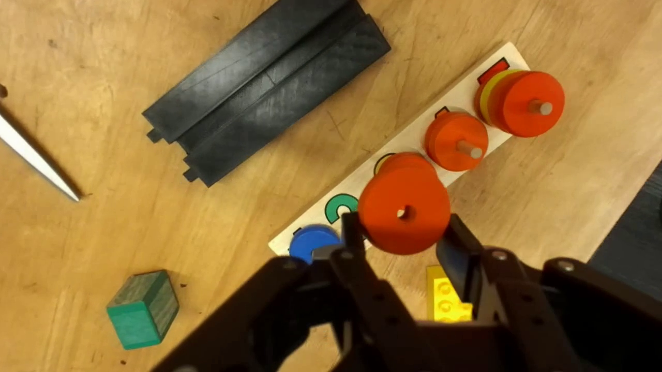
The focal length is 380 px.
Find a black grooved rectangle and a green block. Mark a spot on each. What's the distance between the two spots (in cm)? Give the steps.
Black grooved rectangle: pixel (269, 88), depth: about 24.3 cm
Green block: pixel (139, 312), depth: about 25.1 cm
Difference in the image plane: about 17.0 cm
Depth difference = 25.1 - 24.3 = 0.8 cm
Straight-line distance = sqrt(difference in the image plane^2 + depth difference^2) = sqrt(17.0^2 + 0.8^2) = 17.0 cm
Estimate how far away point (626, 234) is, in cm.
124.6
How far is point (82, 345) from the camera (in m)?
0.30
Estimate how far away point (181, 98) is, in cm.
23.6
